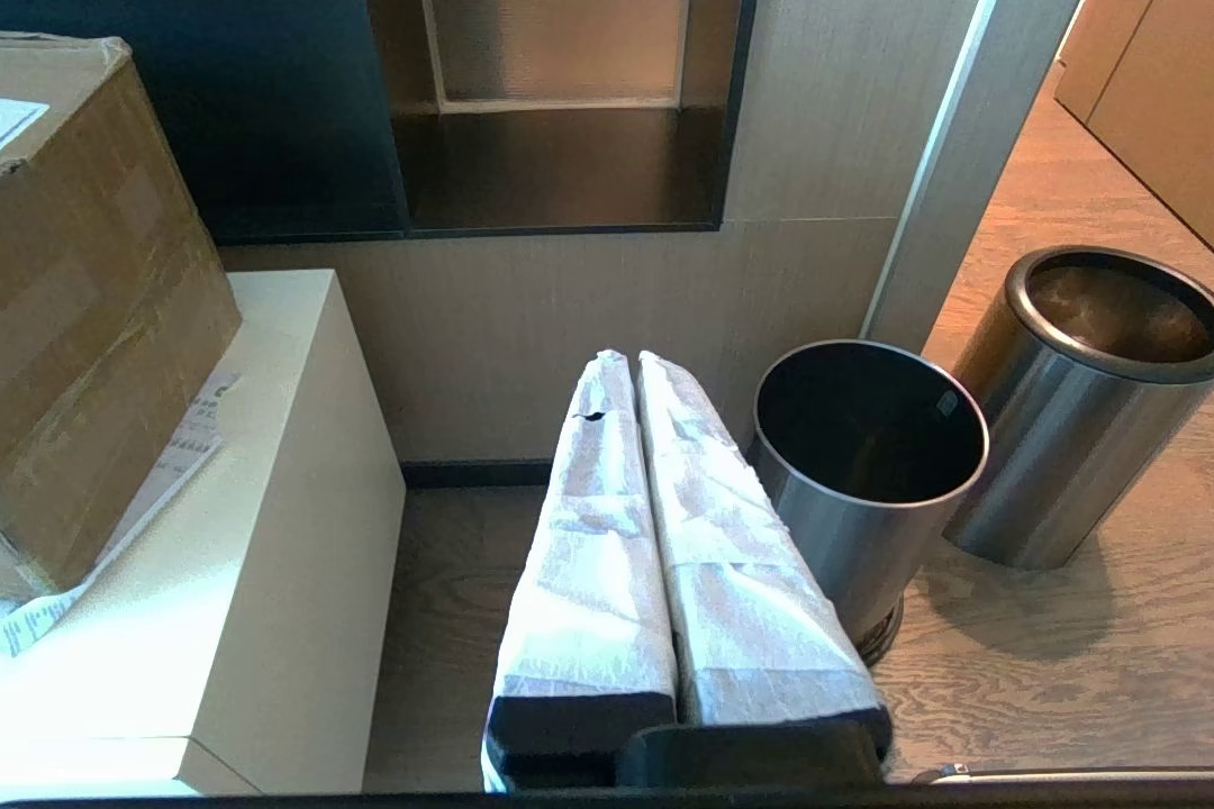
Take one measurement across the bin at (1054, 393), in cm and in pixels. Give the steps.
Physical size ≈ 21.3 cm
Opposite edges: (978, 328), (1142, 469)
Size in the image = √((1142 - 978)² + (469 - 328)²) = 216 px
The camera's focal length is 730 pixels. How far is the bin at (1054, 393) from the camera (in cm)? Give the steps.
Distance from the camera = focal length × physical size / size in the image = 730 × 21.3 / 216 = 72.0 cm
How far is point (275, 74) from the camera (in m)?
0.56
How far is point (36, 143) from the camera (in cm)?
32.2
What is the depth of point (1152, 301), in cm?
76.3
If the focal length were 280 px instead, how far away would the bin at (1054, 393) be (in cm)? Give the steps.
Distance from the camera = focal length × physical size / size in the image = 280 × 21.3 / 216 = 27.6 cm
